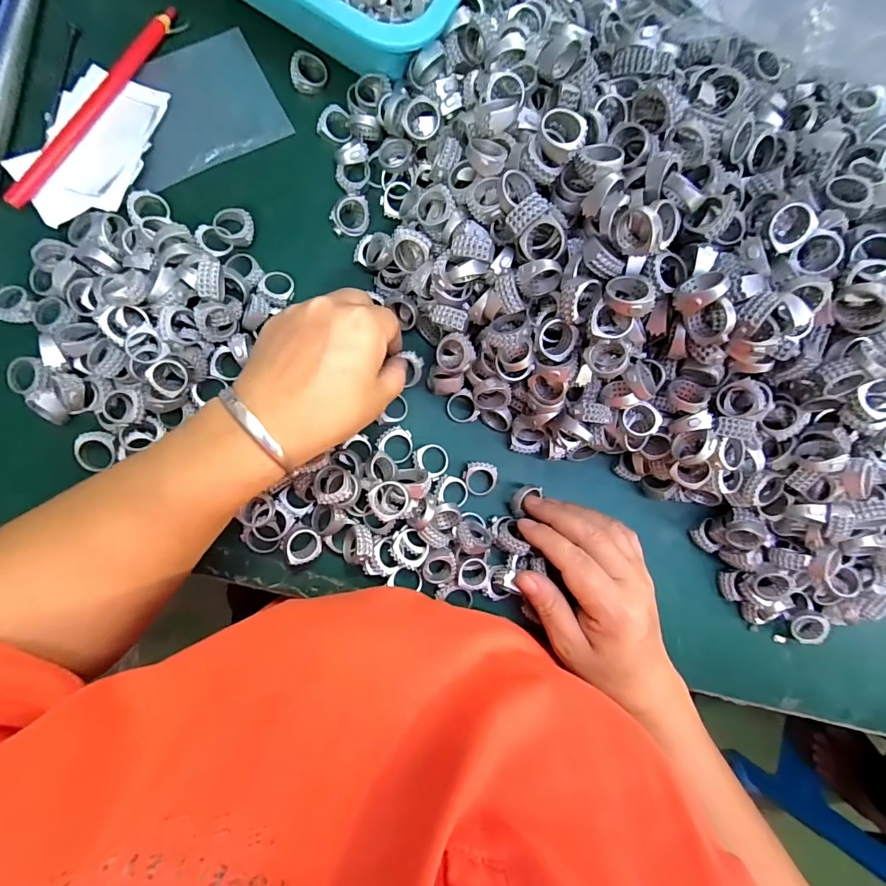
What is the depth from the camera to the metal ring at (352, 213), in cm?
30.4
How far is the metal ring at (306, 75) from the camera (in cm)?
30.7
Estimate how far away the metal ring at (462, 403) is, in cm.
31.6
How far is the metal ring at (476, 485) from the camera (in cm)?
31.5
